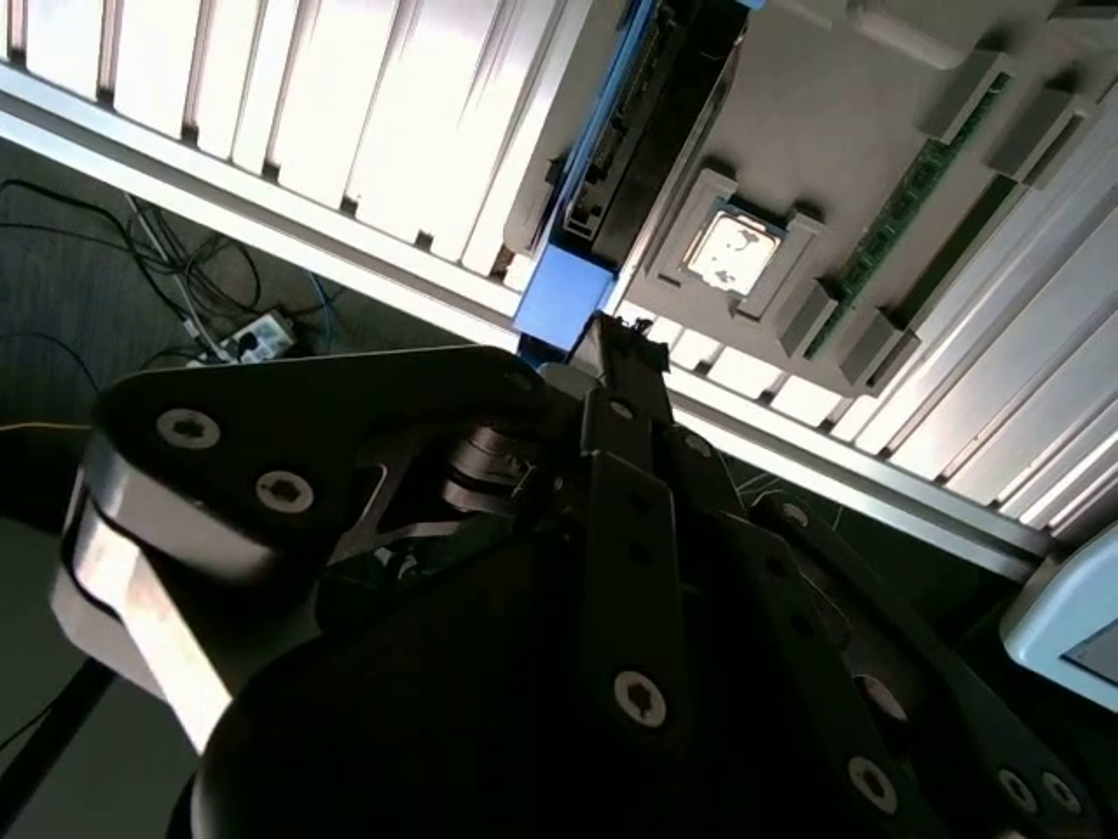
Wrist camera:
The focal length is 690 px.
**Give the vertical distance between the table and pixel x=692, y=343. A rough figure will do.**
about 0 cm

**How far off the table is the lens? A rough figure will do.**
about 33 cm

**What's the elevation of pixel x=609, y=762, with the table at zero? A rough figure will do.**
about 29 cm

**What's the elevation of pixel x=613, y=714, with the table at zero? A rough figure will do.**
about 29 cm

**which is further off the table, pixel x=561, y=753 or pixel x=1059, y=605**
pixel x=561, y=753

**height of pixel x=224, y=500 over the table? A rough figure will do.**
about 28 cm

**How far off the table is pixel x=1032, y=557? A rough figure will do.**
about 0 cm

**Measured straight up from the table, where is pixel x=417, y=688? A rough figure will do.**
about 29 cm

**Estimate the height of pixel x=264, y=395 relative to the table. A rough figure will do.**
about 26 cm

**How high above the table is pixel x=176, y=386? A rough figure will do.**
about 26 cm

